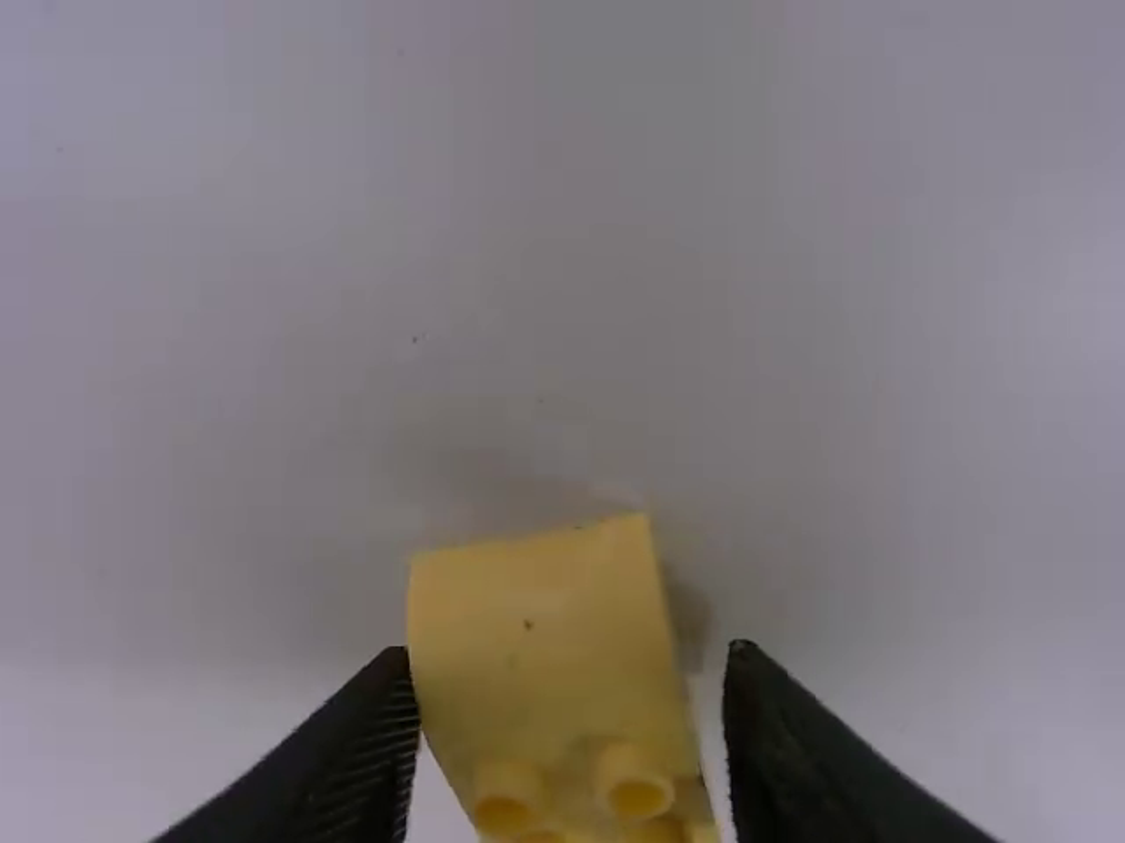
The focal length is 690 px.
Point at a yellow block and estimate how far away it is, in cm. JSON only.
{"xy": [549, 684], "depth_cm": 8.0}
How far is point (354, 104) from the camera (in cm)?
6.8
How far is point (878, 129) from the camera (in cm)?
6.8
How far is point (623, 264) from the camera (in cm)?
7.5
